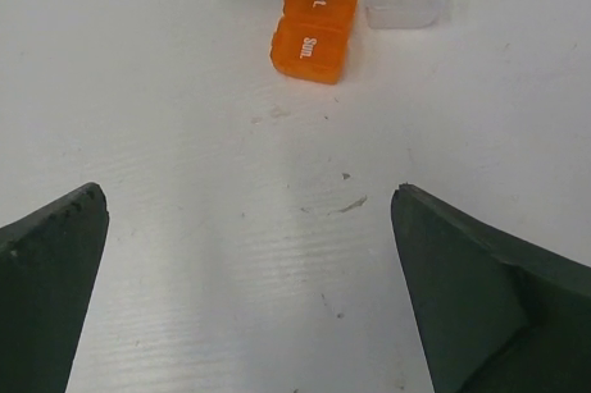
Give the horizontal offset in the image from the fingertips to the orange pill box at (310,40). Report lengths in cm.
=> 3.2 right
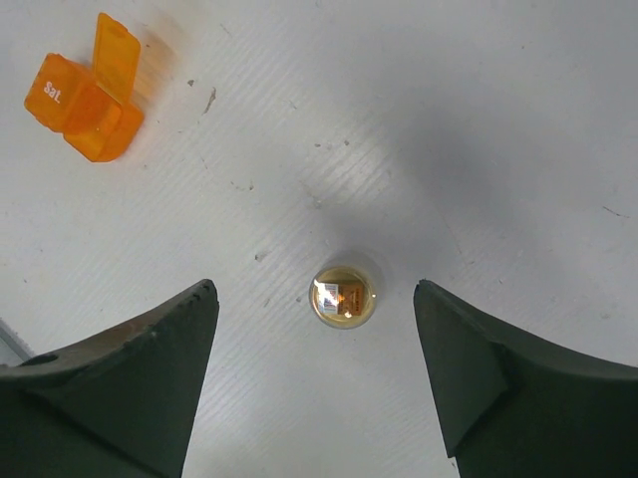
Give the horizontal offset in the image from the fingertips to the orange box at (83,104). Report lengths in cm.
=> 13.7 left
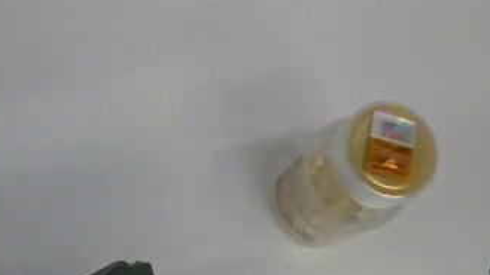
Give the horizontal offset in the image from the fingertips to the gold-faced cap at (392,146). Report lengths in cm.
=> 2.8 right
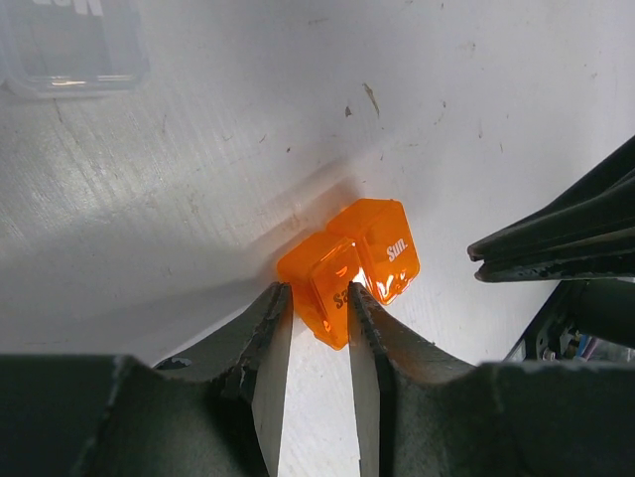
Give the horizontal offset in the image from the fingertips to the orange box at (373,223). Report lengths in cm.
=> 2.2 right
